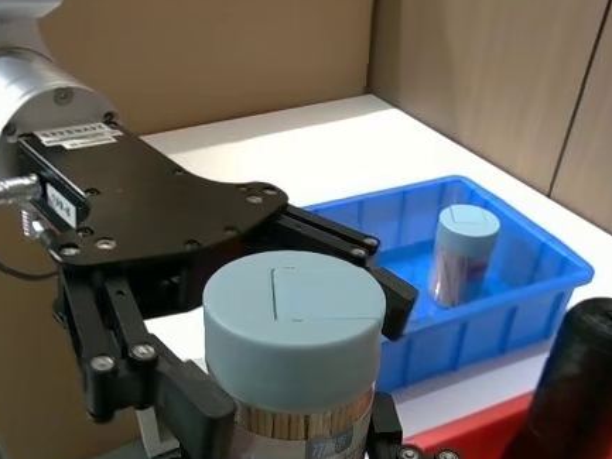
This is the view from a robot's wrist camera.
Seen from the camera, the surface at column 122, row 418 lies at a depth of 102 centimeters.
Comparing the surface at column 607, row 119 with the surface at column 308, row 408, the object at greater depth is the surface at column 607, row 119.
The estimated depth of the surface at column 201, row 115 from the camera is 81 centimeters.
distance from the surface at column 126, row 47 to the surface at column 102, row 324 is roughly 65 centimeters
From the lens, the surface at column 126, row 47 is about 71 centimeters away.
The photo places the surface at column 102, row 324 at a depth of 14 centimeters.
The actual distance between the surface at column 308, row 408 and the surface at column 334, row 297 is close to 3 centimeters.
